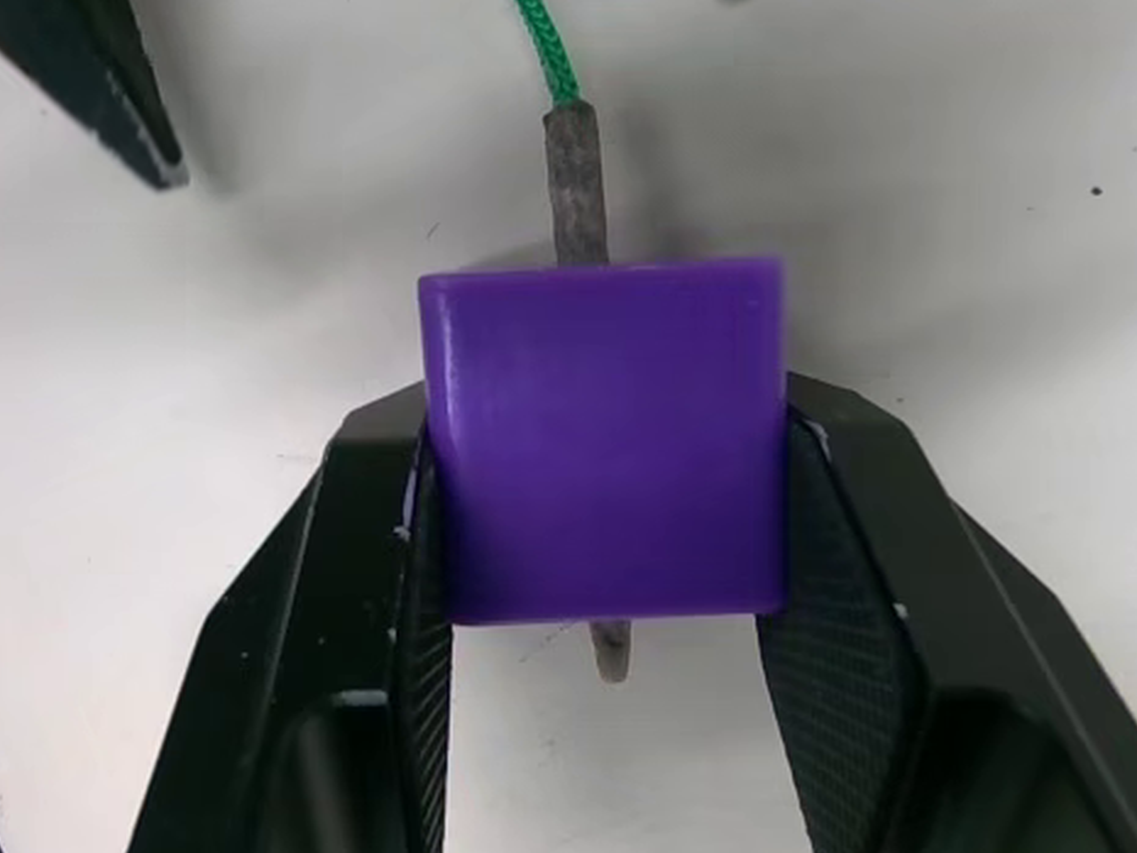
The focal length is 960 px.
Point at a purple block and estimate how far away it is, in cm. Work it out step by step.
Pixel: (605, 399)
Opposite edges: (432, 448), (784, 435)
Apparent size = sqrt((784 - 432)^2 + (448 - 435)^2) = 352 px
Real size: about 2.8 cm
Distance = focal length * real size / apparent size = 960 * 2.8 / 352 = 7.6 cm
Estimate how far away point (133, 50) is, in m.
0.089
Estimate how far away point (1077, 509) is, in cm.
9.7
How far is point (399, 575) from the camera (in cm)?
6.6
